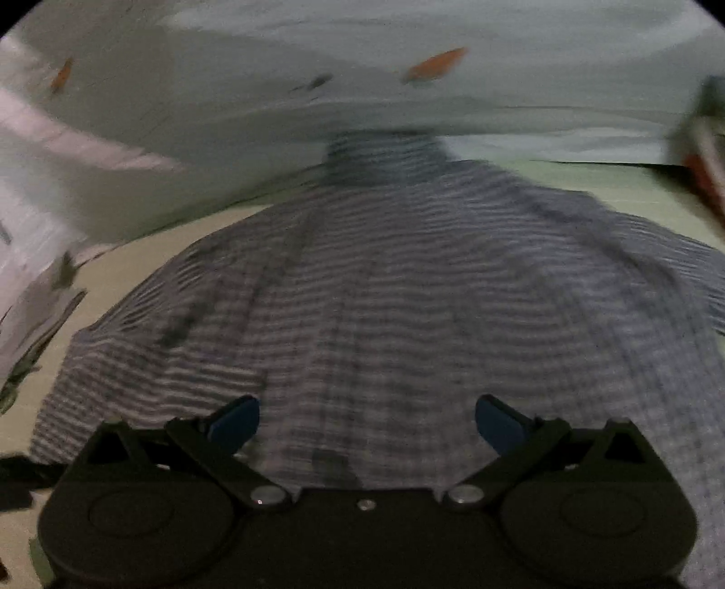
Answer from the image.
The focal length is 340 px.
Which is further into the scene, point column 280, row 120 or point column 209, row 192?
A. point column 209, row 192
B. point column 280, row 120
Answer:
A.
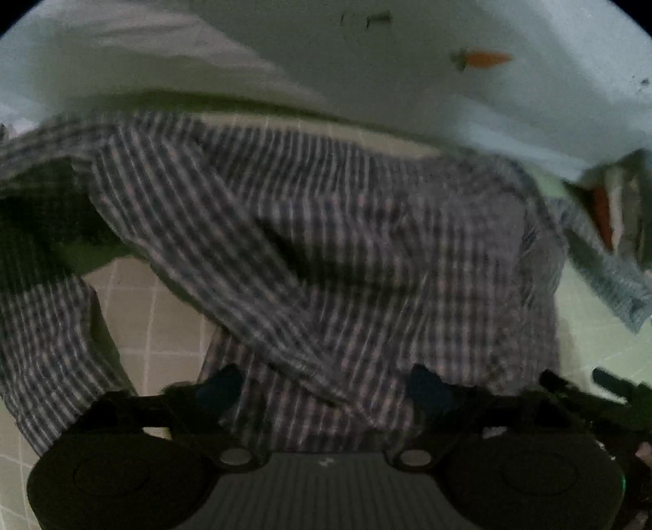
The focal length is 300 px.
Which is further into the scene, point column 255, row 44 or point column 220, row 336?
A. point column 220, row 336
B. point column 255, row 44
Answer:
B.
